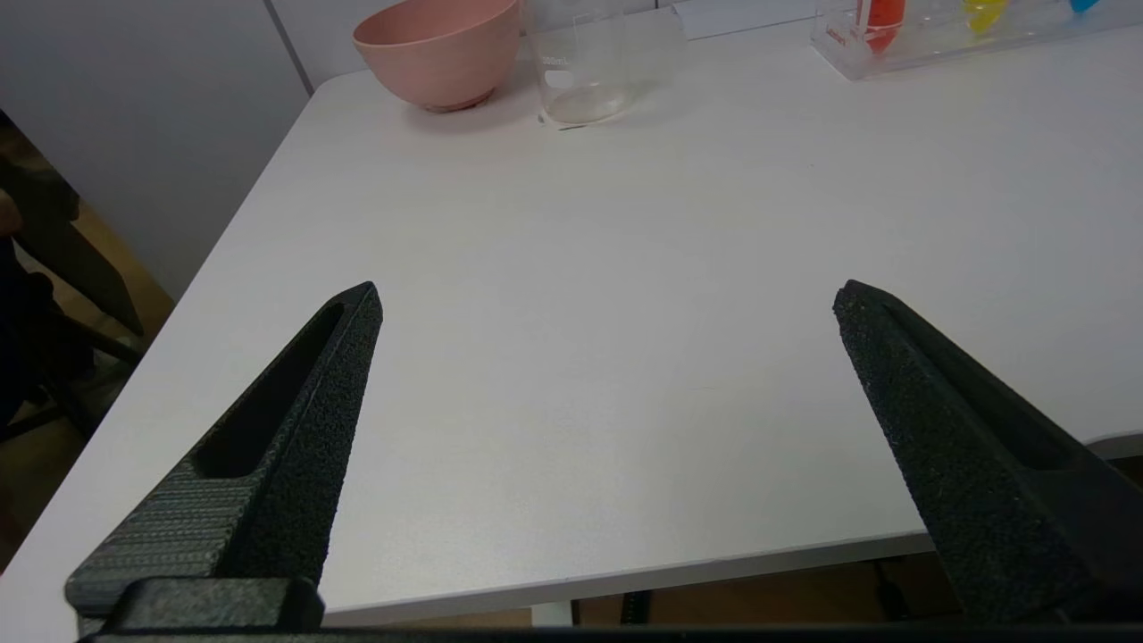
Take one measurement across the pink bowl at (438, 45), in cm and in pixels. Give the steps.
Actual size ≈ 12.5 cm
Opposite edges: (362, 55), (514, 55)
Apparent size = 514 − 362 = 152 px
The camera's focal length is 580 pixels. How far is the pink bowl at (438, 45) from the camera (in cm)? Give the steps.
Depth = focal length × actual size ÷ apparent size = 580 × 12.5 ÷ 152 = 47.7 cm
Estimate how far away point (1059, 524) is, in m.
0.064
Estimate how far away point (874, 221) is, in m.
0.315
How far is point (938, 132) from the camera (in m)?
0.359
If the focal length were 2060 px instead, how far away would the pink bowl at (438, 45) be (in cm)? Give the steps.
Depth = focal length × actual size ÷ apparent size = 2060 × 12.5 ÷ 152 = 169.4 cm
